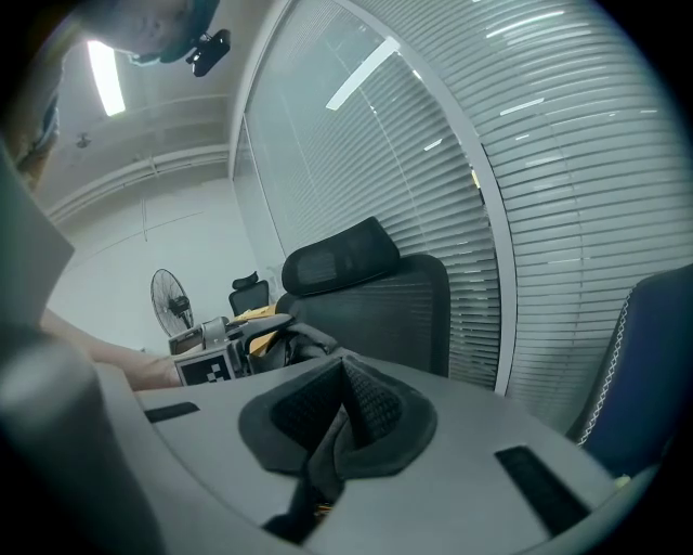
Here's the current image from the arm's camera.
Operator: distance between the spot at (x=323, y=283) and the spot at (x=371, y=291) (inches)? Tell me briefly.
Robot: 5.7 inches
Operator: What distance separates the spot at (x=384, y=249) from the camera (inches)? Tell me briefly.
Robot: Roughly 14.2 inches from the viewpoint.
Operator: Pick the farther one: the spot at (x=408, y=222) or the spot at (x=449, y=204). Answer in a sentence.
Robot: The spot at (x=408, y=222) is further.
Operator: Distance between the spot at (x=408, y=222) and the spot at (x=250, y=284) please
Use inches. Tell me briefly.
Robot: Estimated: 67.3 inches.
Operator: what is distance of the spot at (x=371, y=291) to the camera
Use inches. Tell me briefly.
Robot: Depth: 15.7 inches.
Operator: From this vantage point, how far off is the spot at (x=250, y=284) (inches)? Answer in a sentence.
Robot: The camera is 63.0 inches from the spot at (x=250, y=284).
